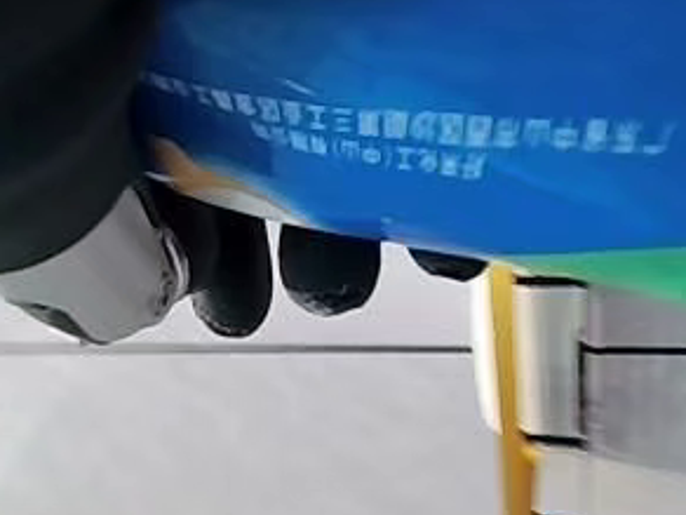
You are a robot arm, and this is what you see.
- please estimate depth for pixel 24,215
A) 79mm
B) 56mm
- A)
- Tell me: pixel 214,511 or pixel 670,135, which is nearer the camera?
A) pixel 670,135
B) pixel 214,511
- A)
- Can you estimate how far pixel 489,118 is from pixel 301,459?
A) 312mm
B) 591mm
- B)
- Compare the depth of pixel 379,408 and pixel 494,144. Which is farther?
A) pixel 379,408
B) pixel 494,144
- A)
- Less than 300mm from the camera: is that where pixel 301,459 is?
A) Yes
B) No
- B)
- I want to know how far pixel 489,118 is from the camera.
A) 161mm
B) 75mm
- B)
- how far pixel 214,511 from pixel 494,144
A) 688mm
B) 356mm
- A)
